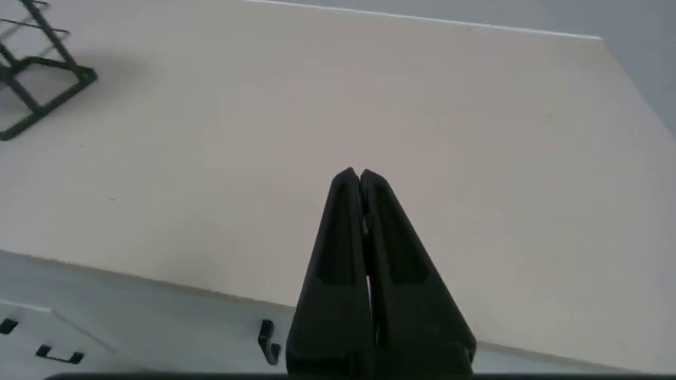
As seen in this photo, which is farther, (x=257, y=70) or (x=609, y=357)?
(x=257, y=70)

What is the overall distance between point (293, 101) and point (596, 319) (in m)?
0.390

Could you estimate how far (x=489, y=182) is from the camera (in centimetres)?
38.1

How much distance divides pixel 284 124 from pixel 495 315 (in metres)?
0.303

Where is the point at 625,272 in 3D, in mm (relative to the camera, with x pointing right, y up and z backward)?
(271, -76, -316)

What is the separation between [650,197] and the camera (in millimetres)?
374

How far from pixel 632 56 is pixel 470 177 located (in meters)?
0.533

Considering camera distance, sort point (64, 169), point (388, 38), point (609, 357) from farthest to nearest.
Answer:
point (388, 38) > point (64, 169) > point (609, 357)

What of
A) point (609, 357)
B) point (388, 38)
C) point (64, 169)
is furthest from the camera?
point (388, 38)

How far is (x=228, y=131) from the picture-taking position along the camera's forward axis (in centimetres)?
41.3

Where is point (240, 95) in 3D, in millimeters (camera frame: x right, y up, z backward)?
(-123, 125, -455)

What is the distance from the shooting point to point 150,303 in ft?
1.091

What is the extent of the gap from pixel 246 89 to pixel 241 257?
0.248 m

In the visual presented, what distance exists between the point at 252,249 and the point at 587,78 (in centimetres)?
55.2

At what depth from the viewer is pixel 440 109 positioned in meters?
0.457

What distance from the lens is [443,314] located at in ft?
0.225

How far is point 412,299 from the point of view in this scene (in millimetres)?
72

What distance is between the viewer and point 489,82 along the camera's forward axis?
19.68 inches

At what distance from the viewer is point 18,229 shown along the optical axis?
1.071ft

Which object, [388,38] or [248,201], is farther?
[388,38]

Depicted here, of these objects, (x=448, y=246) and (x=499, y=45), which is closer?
(x=448, y=246)

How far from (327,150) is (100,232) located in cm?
24.1

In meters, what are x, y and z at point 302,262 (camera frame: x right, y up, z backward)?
(-0.028, -0.065, -0.313)
